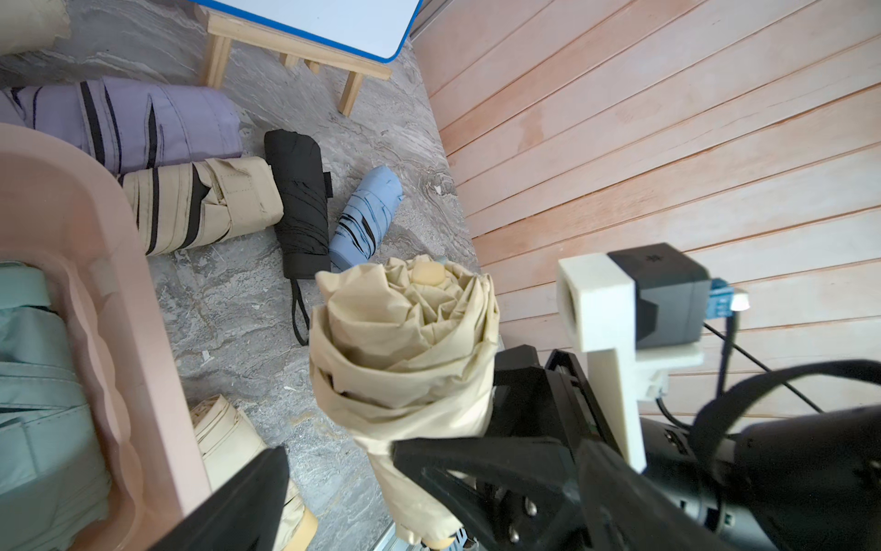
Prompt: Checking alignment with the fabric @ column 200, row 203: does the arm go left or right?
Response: left

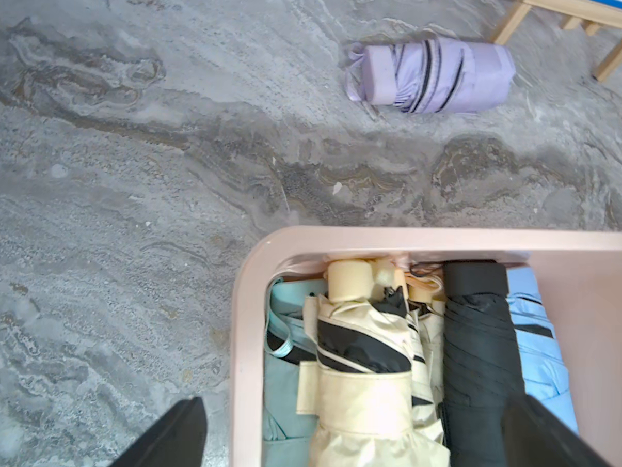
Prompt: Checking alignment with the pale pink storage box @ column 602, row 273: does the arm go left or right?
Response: right

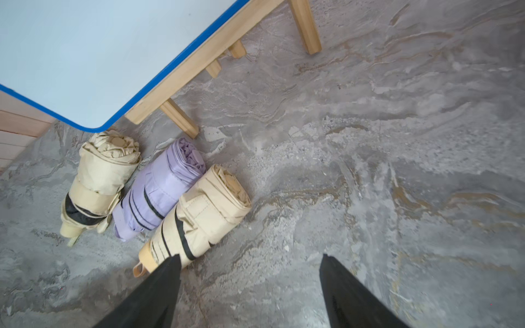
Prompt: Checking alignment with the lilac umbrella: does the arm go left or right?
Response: left

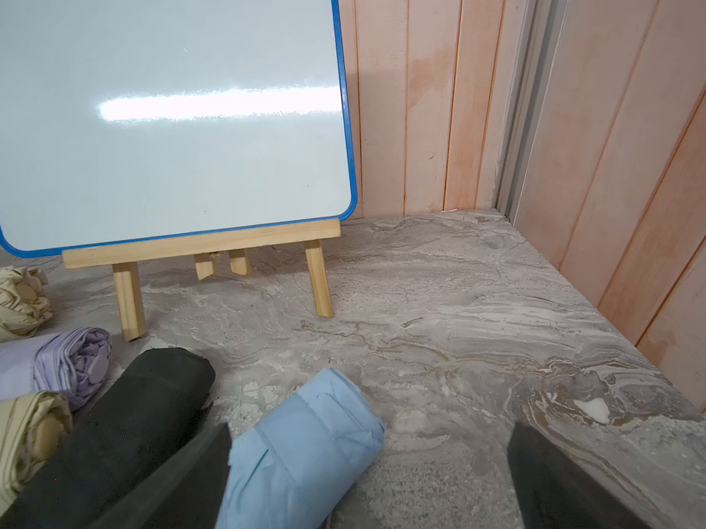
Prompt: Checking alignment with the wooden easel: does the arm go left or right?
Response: left

